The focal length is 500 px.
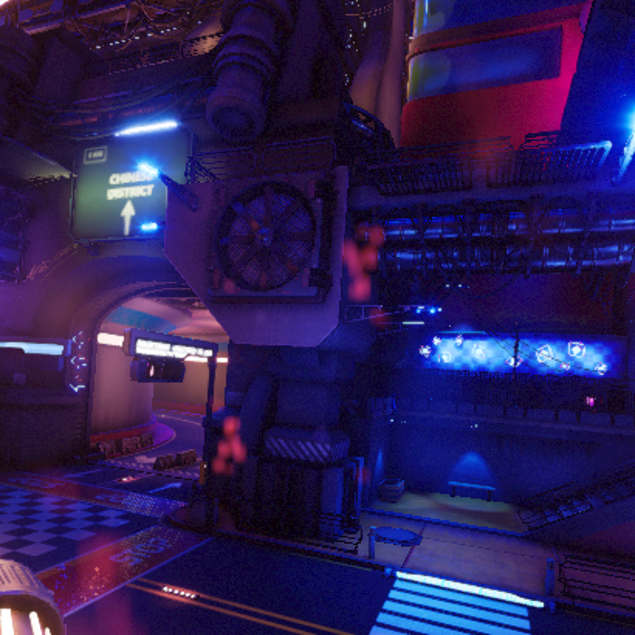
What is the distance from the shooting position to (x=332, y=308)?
1694 cm

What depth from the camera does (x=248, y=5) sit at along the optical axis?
23.5m

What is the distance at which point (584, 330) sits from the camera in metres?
33.2

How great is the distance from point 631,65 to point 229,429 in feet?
67.4

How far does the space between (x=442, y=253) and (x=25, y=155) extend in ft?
64.6

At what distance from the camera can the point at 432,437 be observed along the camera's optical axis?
28.3 m

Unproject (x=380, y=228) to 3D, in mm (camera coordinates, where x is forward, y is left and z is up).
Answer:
(18432, -2193, 3084)

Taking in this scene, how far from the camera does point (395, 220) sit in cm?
1838

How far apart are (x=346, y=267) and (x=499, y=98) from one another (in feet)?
86.5

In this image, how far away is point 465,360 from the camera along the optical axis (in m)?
34.6

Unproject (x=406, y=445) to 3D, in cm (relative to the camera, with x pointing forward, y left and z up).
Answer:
(2868, -513, -759)

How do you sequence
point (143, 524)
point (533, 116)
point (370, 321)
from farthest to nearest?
point (533, 116)
point (370, 321)
point (143, 524)

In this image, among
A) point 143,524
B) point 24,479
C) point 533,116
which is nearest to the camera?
point 143,524

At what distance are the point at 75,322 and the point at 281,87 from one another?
61.7 feet

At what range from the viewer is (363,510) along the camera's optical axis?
22.6m

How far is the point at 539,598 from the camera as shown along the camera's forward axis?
14390mm

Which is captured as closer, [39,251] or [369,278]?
[369,278]

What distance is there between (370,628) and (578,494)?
18202 millimetres

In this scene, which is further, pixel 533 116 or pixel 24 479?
pixel 533 116

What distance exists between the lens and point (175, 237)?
1943cm

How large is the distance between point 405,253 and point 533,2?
2936 centimetres

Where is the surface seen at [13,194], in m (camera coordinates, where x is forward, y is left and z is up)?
(27.31, 16.95, 6.71)

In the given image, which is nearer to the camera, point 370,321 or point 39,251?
point 370,321
